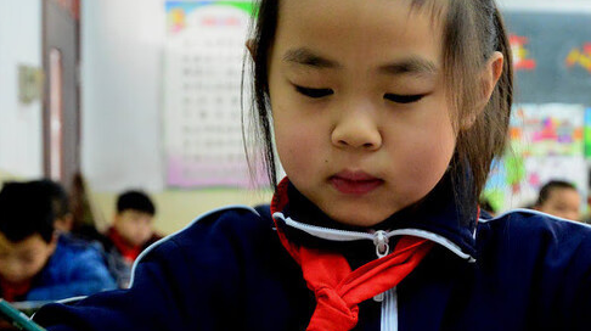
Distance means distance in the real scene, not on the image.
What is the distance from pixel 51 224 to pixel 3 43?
1.44 metres

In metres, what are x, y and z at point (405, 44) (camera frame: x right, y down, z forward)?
(0.09, -0.10, 0.88)

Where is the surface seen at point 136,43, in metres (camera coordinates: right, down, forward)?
(-0.83, -0.64, 5.80)

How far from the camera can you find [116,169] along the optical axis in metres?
5.75

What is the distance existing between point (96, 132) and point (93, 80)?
0.27 meters

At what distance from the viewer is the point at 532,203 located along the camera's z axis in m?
5.45

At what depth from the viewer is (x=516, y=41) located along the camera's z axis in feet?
18.3

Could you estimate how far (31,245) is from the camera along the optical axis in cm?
324

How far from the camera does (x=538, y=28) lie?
18.7ft

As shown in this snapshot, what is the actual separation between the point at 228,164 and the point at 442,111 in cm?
484

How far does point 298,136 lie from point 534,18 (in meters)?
5.05

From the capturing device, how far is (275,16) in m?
0.98

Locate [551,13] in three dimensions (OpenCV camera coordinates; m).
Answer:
(1.42, -0.85, 5.70)

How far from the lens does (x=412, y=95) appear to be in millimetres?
885

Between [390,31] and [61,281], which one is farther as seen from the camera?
[61,281]

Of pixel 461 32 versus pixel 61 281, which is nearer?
pixel 461 32

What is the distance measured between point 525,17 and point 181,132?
1986 millimetres

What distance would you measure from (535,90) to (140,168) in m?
2.19

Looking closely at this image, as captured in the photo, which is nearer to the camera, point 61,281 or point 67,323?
point 67,323

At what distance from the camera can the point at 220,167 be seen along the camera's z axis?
571cm

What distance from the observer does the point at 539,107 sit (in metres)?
5.65
